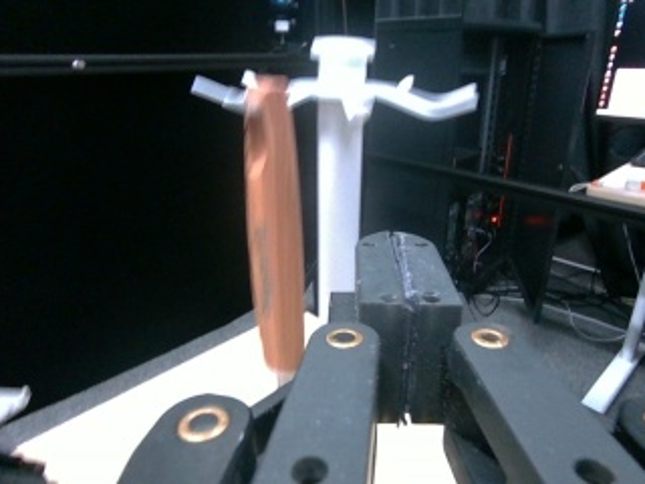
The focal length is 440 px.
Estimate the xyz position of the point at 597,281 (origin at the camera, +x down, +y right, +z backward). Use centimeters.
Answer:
(18.8, 131.3, -199.1)

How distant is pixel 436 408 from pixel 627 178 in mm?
1314

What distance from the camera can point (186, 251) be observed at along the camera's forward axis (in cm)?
141.3

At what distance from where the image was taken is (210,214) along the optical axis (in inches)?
56.43

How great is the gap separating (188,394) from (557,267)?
2.048 metres

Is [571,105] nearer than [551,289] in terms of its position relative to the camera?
Yes

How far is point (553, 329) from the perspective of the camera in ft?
5.675

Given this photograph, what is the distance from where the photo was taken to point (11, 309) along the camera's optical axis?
1138mm

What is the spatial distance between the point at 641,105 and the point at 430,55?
0.659 meters

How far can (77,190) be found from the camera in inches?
45.34

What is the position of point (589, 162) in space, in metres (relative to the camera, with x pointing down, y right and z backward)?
(-0.308, 1.033, -1.615)

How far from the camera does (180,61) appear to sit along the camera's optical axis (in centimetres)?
116.9

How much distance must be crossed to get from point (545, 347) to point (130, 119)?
5.273 feet

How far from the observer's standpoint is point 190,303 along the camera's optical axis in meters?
1.481

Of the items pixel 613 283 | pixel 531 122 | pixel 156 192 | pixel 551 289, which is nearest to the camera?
pixel 156 192

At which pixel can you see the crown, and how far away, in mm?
(339,83), 169 mm

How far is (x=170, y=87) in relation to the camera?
4.019 ft

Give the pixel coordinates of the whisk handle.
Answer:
(273, 224)
